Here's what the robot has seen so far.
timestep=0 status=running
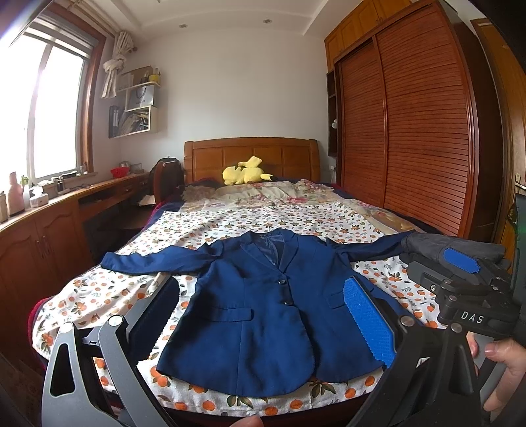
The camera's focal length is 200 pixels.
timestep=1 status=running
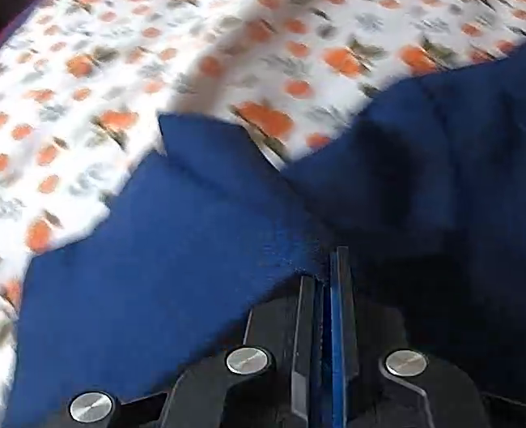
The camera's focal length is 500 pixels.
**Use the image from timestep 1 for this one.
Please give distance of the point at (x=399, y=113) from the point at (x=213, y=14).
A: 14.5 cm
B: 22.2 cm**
B

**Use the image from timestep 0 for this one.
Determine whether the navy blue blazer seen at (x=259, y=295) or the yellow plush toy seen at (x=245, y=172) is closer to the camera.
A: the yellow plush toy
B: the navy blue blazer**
B

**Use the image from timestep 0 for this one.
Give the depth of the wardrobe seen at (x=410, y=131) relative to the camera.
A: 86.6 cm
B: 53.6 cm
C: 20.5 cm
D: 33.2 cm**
A

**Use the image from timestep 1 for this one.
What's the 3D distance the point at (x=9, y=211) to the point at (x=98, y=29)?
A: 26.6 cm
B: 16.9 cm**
A

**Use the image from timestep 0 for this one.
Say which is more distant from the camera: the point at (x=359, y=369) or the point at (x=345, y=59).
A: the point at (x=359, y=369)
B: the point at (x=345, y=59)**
B

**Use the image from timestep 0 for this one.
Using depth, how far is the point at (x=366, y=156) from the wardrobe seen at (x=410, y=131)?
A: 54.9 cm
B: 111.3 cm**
A

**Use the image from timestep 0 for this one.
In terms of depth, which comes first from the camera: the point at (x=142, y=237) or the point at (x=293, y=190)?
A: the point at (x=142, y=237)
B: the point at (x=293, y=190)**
A

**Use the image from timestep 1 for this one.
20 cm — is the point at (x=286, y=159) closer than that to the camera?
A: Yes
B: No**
B

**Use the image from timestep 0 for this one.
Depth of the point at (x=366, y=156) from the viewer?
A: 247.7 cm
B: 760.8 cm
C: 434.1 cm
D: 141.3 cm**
D

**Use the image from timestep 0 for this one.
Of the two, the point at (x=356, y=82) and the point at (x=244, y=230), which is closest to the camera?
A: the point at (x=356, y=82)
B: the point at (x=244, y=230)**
B

